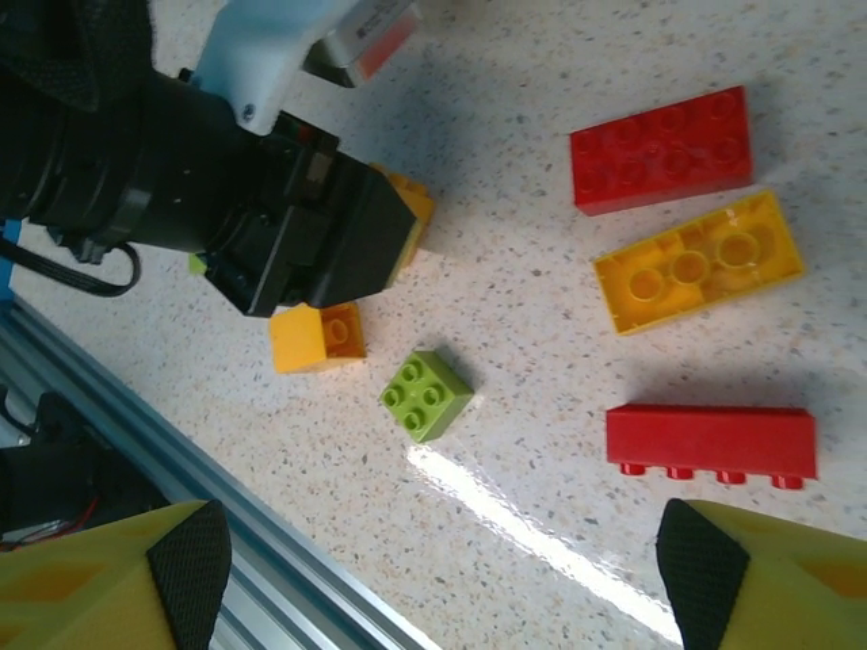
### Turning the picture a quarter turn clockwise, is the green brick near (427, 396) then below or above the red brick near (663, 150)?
above

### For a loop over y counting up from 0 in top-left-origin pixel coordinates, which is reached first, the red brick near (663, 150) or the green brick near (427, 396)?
the red brick

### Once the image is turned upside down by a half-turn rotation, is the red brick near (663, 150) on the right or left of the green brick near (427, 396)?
left

